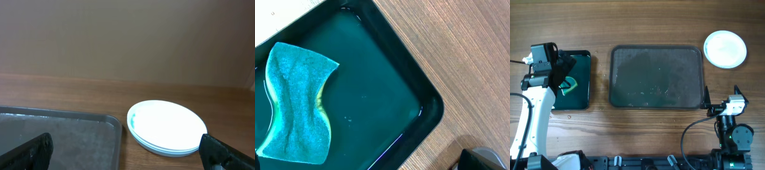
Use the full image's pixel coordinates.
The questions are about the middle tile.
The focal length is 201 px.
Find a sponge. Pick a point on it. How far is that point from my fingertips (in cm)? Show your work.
Where the fingertips would meet: at (357, 160), depth ≈ 9.5 cm
Sponge: at (298, 111), depth ≈ 19.4 cm
Forward = object depth − fingertip depth = 19.4 − 9.5 = 9.9 cm
Right of the fingertips ≈ -5.8 cm
Down from the fingertips ≈ -1.3 cm
Straight-line distance = √(forward² + right² + down²) = √(9.9² + (-5.8)² + (-1.3)²) = 11.5 cm
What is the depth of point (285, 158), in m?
0.189
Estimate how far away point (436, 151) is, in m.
0.283
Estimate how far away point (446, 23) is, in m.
0.305
